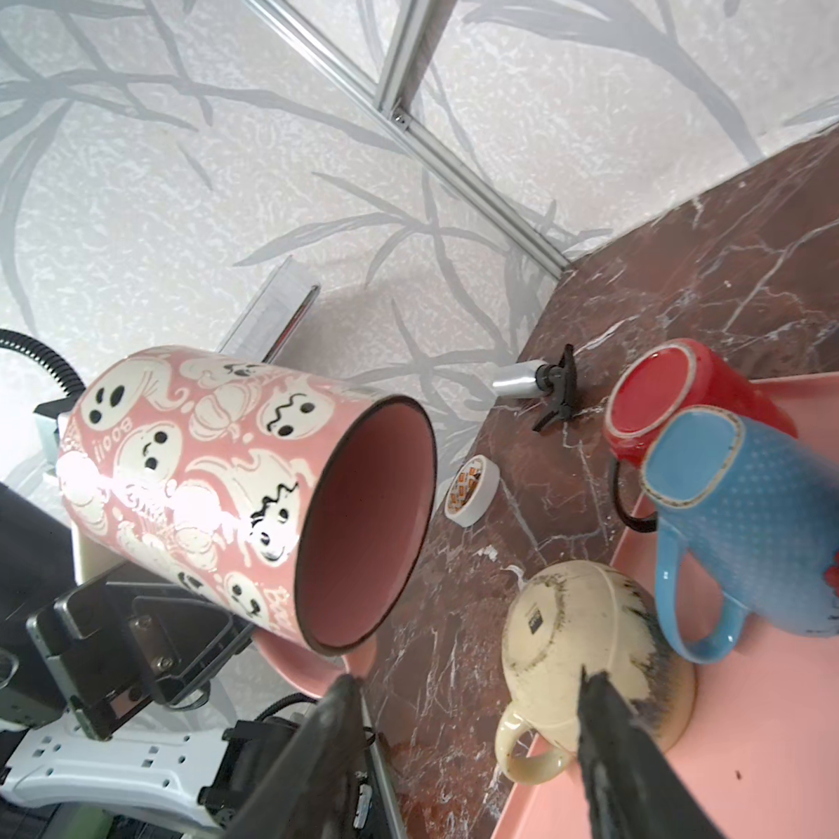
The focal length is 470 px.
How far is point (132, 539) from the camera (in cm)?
16.2
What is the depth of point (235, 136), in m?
0.72
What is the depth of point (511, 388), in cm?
66.9
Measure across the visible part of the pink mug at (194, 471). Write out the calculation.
Actual span ≈ 13.7 cm
Endpoints: (70, 415), (412, 569)
Span in pixels = sqrt((412 - 70)^2 + (569 - 415)^2) = 375 px
